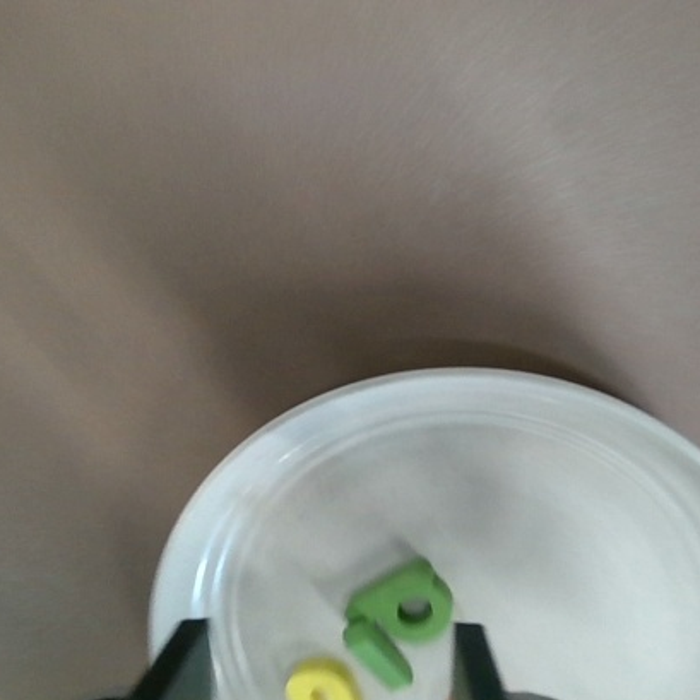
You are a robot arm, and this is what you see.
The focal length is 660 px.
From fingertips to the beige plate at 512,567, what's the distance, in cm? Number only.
7
